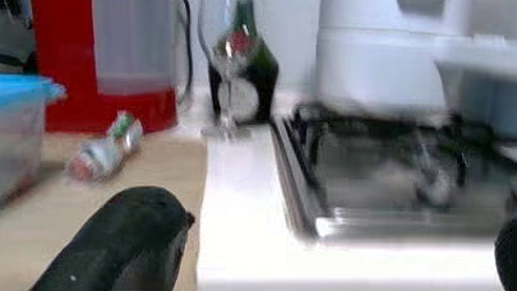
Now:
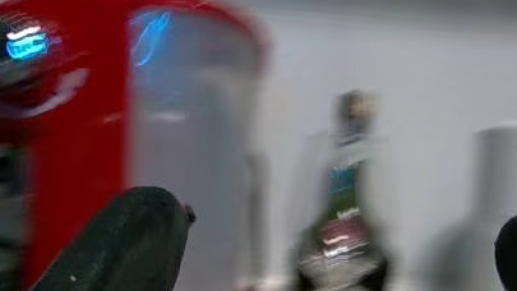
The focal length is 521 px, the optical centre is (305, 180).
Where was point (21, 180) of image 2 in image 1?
[24, 3]
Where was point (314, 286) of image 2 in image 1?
[222, 79]
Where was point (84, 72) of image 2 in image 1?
out of view
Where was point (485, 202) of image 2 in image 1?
[324, 20]
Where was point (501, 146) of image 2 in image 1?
out of view
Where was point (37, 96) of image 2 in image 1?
out of view
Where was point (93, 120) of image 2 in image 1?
out of view
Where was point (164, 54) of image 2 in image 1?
out of view
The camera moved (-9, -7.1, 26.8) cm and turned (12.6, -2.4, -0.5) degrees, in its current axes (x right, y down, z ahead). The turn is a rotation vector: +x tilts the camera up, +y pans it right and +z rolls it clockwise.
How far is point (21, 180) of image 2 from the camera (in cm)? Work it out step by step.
Same point in image 1: (24, 3)
Lens distortion: small
With the camera's turn undone = (24, 3) rotated by (-12.6, 2.4, 0.5) degrees = (65, 124)
Disparity in y = 124 - 180 = -56 px
Pixels from centre = 124 - 180 = -56 px
Depth = (focal length * move down - pixels from centre * move ahead) / disparity = (521 * (-7.1) - (-56) * 26.8) / (-56) = (-3699.1 - (-1500.8)) / (-56) = -2198.3 / (-56) = 39.3 cm
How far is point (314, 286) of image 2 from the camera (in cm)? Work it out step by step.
Same point in image 1: (222, 79)
Lens distortion: small
With the camera's turn undone = (222, 79) rotated by (-12.6, 2.4, 0.5) degrees = (246, 194)
Disparity in y = 194 - 286 = -92 px
Pixels from centre = 194 - 180 = 14 px
Depth = (focal length * move down - pixels from centre * move ahead) / disparity = (521 * (-7.1) - 14 * 26.8) / (-92) = (-3699.1 - 375.2) / (-92) = -4074.3 / (-92) = 44.3 cm
